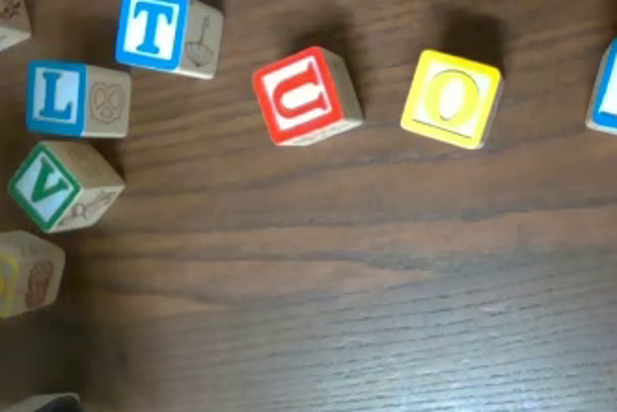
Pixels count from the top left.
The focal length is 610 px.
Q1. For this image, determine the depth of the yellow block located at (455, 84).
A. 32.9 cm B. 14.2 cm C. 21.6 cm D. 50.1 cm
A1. C. 21.6 cm

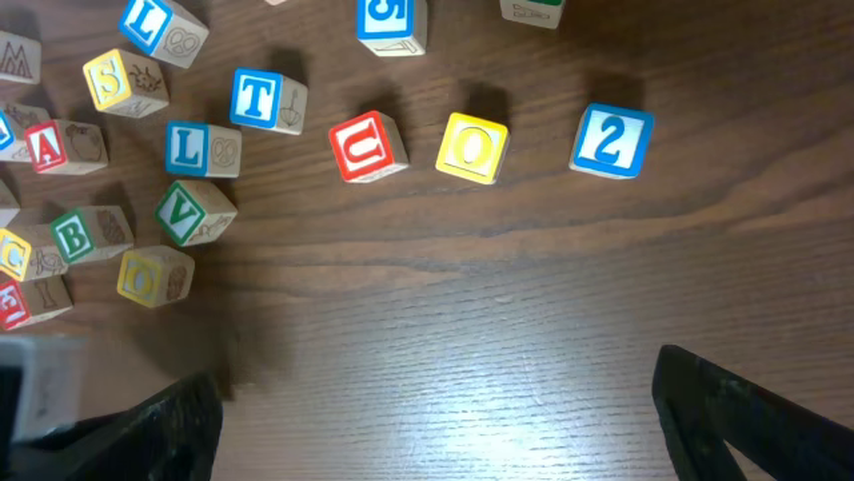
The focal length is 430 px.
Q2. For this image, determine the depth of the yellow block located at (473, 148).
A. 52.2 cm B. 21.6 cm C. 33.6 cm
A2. B. 21.6 cm

